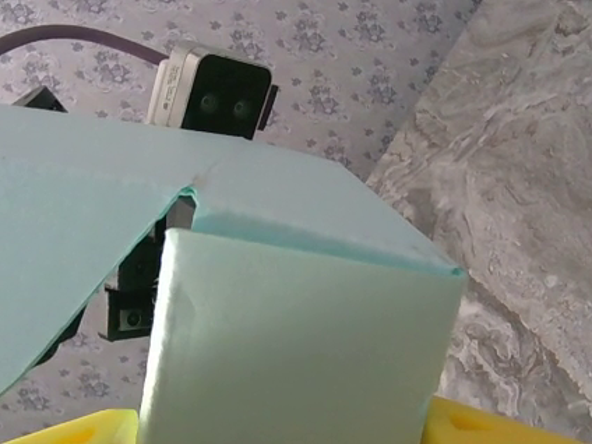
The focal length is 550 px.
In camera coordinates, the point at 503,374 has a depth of 40.6 cm.
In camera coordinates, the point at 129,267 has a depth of 22.1 cm.
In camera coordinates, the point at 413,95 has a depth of 79.0 cm.
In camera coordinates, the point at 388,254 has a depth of 7.3 cm.
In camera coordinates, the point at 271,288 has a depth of 7.0 cm.
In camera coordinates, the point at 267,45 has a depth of 71.6 cm.
